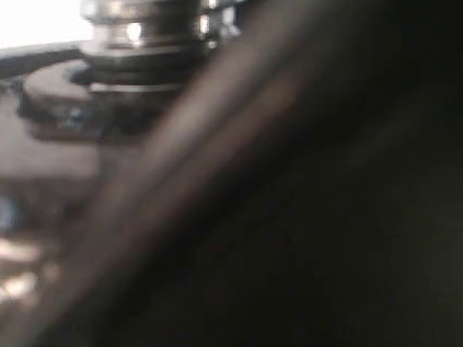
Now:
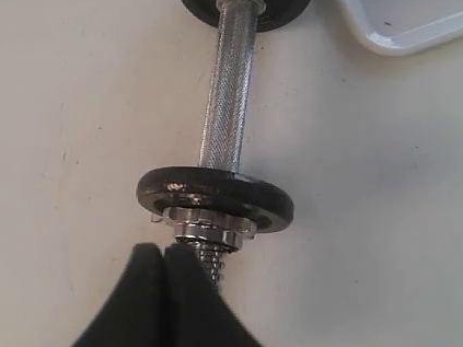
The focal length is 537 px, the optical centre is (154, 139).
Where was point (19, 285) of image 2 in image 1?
out of view
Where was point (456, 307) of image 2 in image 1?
out of view
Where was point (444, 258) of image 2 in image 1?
out of view
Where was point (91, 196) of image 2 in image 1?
out of view
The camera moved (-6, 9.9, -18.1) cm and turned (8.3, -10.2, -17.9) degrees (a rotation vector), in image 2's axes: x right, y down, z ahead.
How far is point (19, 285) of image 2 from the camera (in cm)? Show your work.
Same point in image 1: out of view, so can't triangulate
Estimated depth ≈ 35.5 cm
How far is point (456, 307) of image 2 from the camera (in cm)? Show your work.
Same point in image 1: out of view, so can't triangulate
Estimated depth ≈ 33.8 cm
